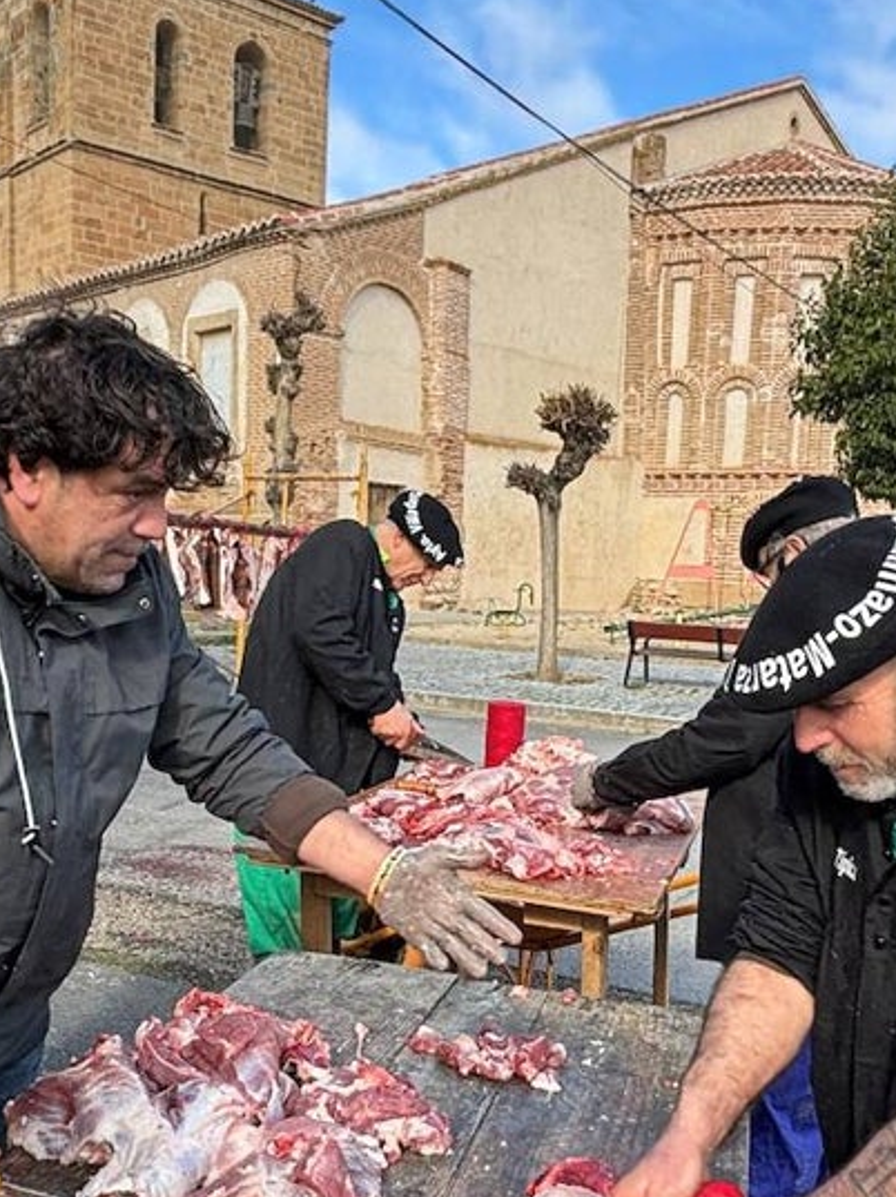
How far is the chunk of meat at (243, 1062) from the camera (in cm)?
243.8
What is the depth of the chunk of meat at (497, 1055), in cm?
254.5
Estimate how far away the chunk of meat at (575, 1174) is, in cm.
206.2
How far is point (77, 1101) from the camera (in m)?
2.107
